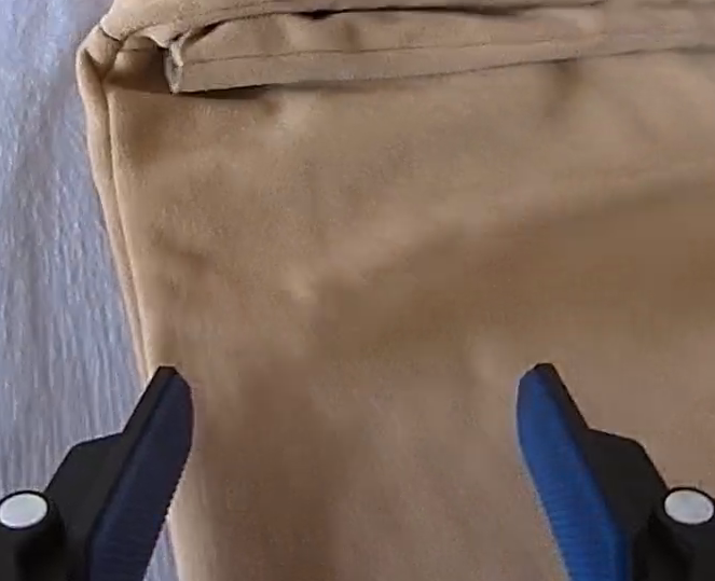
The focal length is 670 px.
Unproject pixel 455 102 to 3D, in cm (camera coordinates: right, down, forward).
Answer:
(3.0, -5.6, 19.2)

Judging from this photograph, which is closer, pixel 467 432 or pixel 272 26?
pixel 467 432

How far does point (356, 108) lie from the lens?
0.187 meters

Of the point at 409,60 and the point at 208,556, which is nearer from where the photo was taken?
the point at 208,556

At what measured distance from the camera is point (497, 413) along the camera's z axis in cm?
14.5

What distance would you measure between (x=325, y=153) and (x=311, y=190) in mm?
13

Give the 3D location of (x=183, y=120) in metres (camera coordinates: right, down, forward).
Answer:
(-0.049, -0.047, 0.178)

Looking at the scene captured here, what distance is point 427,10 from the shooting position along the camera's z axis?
0.686ft

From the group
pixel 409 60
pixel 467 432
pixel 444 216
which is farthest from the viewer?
pixel 409 60

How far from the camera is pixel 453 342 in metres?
0.153

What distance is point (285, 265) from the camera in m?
0.159

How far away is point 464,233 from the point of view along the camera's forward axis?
168 millimetres

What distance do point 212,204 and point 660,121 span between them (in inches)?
5.71

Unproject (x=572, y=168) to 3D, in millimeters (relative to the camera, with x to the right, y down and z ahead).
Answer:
(62, -35, 184)

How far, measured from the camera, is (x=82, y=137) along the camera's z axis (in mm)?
184

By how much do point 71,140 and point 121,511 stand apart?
137 millimetres

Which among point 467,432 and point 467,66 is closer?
point 467,432

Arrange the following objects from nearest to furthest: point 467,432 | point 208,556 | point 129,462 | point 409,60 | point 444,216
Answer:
point 129,462, point 208,556, point 467,432, point 444,216, point 409,60

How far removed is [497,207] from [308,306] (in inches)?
2.31

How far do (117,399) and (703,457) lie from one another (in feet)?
0.452

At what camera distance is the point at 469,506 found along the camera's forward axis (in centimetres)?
13.3

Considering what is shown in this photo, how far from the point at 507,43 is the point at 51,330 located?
0.552 feet

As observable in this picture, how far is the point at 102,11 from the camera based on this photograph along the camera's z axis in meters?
0.219
